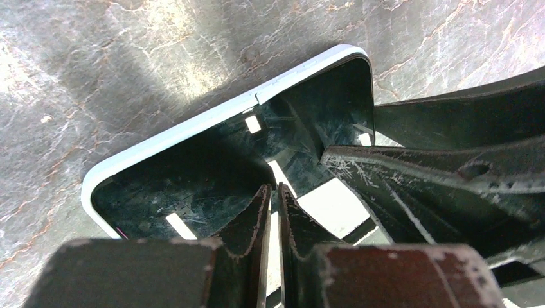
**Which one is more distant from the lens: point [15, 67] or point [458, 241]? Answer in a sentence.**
Point [458, 241] is deeper.

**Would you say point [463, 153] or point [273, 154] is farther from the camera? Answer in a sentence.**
It would be point [273, 154].

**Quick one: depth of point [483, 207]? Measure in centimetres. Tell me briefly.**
9.5 cm or so.

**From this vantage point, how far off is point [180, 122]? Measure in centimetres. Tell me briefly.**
Roughly 12.4 cm from the viewpoint.

